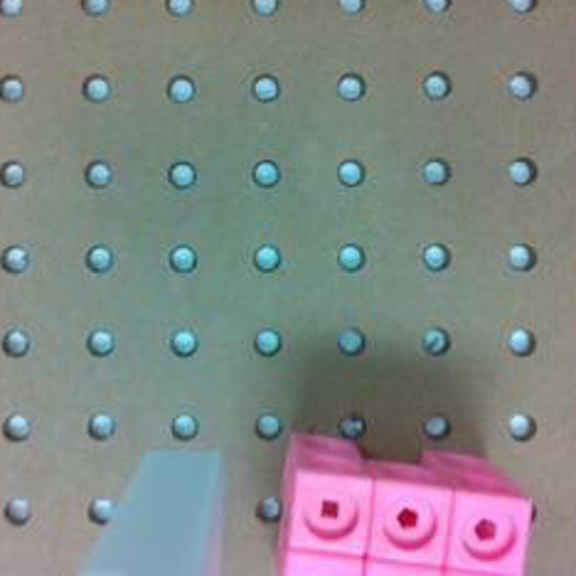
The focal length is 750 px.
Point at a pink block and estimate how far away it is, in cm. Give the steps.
Location: (412, 496)
Edge pixels: (372, 512), (448, 521)
Size in pixels = sqrt((448 - 372)^2 + (521 - 512)^2) = 77 px
Real size ≈ 1.9 cm
Distance from the camera = focal length * real size / size in pixels = 750 * 1.9 / 77 = 18.5 cm
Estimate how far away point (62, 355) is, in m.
0.227
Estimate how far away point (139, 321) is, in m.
0.227
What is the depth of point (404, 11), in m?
0.224
